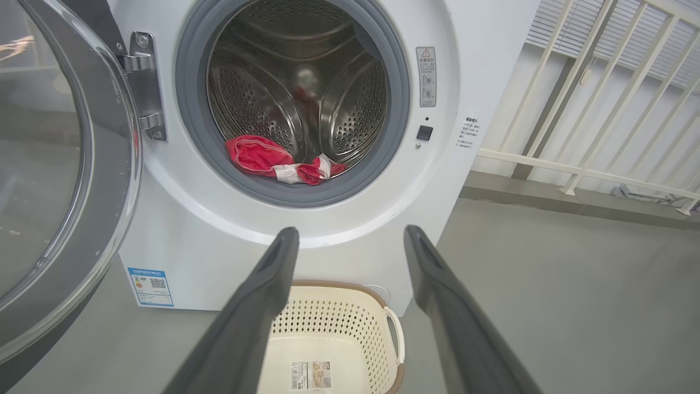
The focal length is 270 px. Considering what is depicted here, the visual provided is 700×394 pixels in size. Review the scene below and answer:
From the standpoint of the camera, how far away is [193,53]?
33.6 centimetres

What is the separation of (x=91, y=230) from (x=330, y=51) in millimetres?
528

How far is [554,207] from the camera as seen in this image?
1.374 meters

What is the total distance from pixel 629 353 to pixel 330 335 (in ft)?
2.615

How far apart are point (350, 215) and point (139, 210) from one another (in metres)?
0.344

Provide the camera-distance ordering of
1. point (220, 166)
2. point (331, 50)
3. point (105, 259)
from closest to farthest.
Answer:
1. point (105, 259)
2. point (220, 166)
3. point (331, 50)

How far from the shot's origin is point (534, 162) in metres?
1.376

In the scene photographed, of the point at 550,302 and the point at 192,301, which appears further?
the point at 550,302

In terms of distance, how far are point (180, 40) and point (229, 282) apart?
1.356 feet

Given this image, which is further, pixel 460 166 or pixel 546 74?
pixel 546 74

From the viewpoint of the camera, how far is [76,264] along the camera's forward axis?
0.819ft

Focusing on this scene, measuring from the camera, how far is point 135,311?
545mm

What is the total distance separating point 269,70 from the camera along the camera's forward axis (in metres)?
0.617

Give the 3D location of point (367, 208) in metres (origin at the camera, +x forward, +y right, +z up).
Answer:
(0.477, 0.034, -0.031)

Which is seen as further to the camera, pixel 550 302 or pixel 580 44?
pixel 580 44

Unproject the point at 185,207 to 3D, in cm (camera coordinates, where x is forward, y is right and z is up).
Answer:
(42.4, -26.1, -2.5)

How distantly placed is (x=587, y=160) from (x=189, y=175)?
5.724 ft

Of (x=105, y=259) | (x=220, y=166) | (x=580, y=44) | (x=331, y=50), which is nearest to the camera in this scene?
(x=105, y=259)

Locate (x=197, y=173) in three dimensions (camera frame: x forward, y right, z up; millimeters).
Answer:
(417, -237, 29)

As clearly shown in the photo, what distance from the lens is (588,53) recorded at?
1.088m

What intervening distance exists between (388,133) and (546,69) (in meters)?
1.248

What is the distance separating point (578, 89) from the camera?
1187 millimetres

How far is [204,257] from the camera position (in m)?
0.479
